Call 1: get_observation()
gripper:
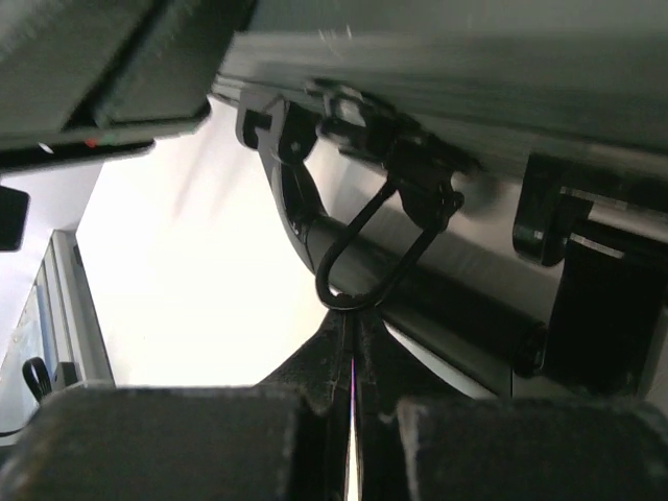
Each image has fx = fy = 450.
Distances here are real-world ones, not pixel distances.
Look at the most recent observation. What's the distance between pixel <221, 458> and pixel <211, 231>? Around 25.0cm.
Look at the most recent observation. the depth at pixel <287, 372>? Around 8.3cm.
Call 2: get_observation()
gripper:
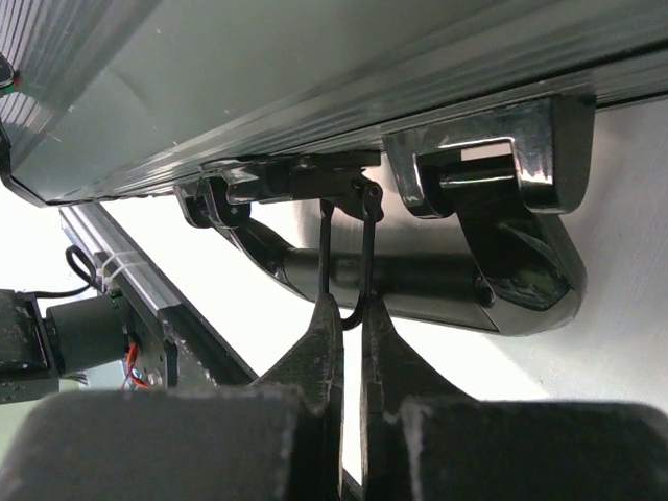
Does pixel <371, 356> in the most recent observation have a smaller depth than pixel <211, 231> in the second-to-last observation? Yes.
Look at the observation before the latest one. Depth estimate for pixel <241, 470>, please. Around 3.0cm.
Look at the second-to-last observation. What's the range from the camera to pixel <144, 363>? Around 29.8cm.
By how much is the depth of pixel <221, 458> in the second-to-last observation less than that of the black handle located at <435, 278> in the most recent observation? 9.4cm.
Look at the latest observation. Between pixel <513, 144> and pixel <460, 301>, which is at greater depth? Pixel <460, 301>.
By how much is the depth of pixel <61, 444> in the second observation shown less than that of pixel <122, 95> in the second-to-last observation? 4.2cm.
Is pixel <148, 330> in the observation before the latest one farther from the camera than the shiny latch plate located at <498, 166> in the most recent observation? Yes.
